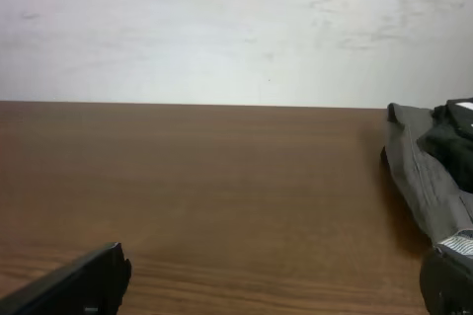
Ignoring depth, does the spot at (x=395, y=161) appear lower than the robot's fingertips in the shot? No.
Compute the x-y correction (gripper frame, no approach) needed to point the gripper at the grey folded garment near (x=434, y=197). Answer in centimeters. Move the gripper 14.8 centimeters right and 9.8 centimeters down.
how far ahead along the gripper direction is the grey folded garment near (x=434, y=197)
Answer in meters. Roughly 0.176 meters ahead of the tips.
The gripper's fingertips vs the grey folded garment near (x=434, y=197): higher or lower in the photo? The gripper's fingertips are lower in the photo.
